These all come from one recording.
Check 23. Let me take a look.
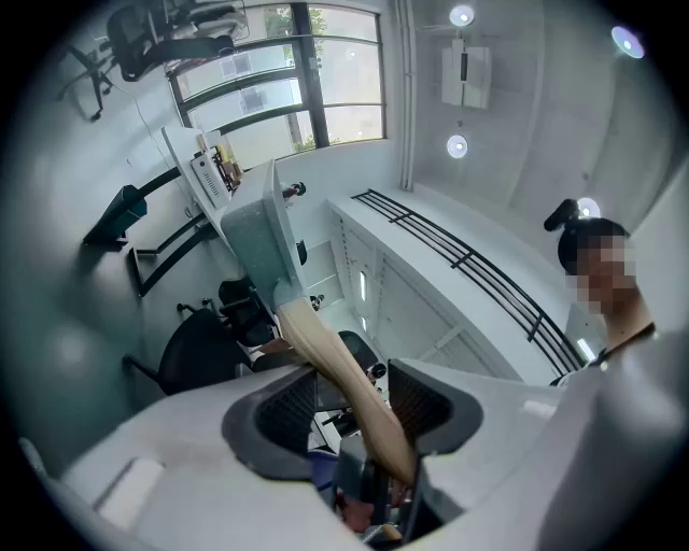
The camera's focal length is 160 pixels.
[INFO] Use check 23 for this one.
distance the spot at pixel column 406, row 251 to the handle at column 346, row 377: 2.51 meters
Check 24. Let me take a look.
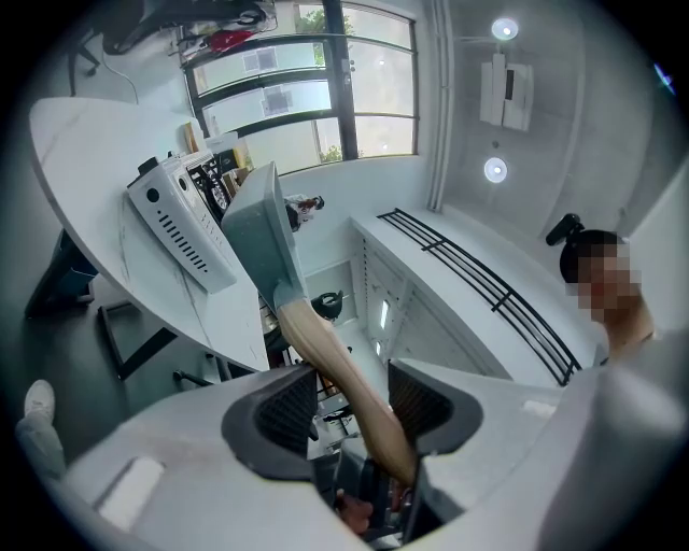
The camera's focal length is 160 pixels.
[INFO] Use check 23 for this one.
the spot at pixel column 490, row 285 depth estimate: 1.94 meters
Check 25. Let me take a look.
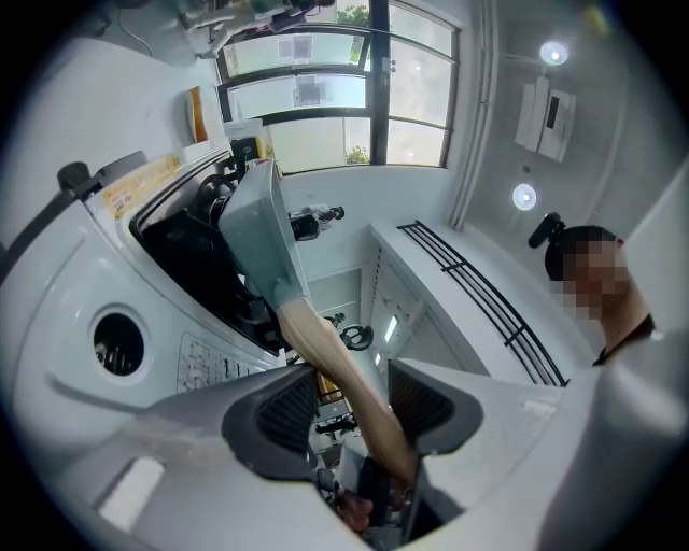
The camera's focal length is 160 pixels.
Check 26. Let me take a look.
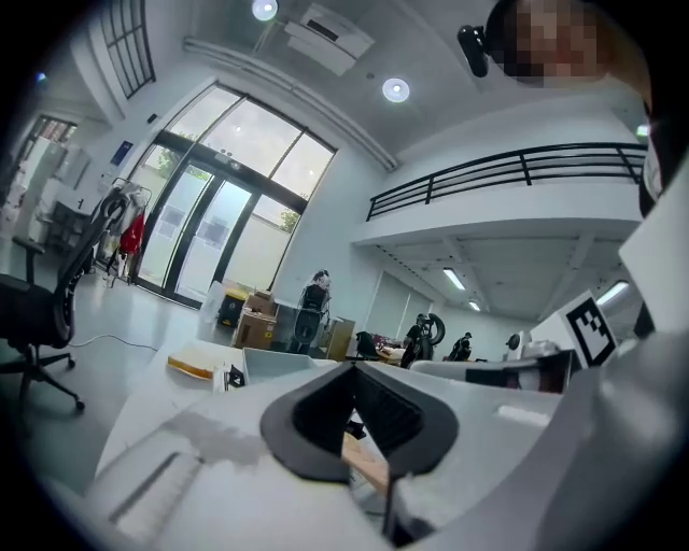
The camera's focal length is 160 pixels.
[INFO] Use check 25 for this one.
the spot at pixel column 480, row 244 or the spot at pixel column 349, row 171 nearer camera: the spot at pixel column 349, row 171
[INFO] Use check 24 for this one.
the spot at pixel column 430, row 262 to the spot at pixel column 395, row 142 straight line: 3.01 meters
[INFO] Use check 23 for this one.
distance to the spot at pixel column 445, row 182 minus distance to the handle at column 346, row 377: 3.78 meters
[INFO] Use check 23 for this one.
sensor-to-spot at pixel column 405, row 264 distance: 2.35 meters
